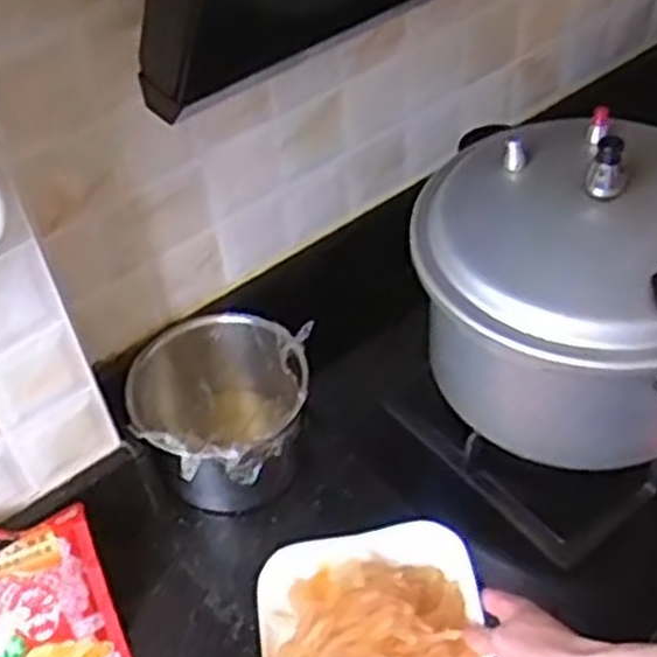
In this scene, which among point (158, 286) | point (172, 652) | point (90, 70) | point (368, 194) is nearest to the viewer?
point (90, 70)

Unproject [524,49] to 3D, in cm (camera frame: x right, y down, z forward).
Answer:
(20.4, -29.0, 97.4)

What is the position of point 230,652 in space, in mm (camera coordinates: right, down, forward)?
(-79, 259, 732)

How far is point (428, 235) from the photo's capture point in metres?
0.67

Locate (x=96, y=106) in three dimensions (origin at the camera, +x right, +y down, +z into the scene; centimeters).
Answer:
(-16.9, -16.2, 67.2)

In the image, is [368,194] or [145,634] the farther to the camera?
[368,194]

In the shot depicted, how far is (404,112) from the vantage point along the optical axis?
90.2cm

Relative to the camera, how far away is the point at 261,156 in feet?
2.66

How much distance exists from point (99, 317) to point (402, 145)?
35.0cm

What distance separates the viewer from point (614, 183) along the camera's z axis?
654 millimetres

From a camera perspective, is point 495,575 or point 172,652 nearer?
point 172,652

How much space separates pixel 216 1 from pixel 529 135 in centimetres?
27.5

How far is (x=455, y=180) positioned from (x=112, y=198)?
10.50 inches

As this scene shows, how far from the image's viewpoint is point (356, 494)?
0.81m

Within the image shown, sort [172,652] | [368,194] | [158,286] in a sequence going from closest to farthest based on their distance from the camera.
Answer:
[172,652]
[158,286]
[368,194]

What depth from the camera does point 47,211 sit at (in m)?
0.69

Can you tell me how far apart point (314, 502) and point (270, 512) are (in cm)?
4.1

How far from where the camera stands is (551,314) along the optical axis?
62.3 centimetres

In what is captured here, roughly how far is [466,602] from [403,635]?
7.0 centimetres

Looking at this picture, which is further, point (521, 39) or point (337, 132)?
point (521, 39)

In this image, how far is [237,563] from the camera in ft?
2.62

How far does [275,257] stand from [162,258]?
13.2 centimetres

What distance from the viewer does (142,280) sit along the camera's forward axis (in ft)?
2.63
